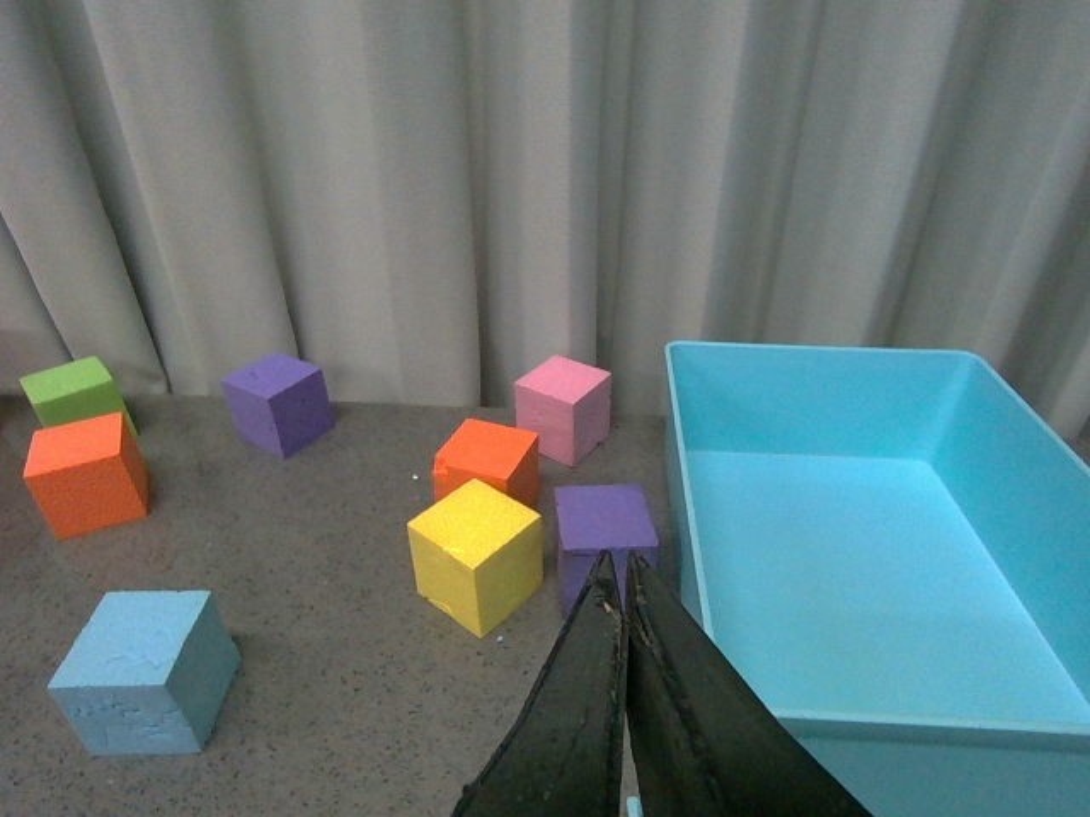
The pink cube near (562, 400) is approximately 8.0 centimeters in width.
